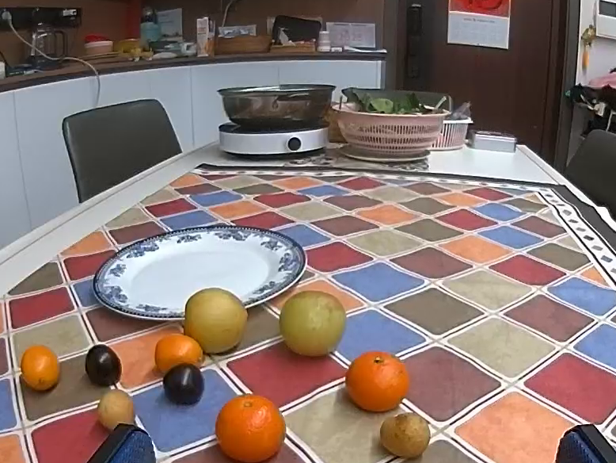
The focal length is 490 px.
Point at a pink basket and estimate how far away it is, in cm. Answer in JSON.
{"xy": [372, 132], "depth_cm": 92.5}
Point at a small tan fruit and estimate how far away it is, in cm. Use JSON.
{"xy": [403, 432], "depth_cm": 26.0}
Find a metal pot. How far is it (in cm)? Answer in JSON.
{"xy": [275, 107], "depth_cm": 94.0}
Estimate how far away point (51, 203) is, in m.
1.226
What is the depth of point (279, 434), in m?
0.259
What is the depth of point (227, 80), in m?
2.062
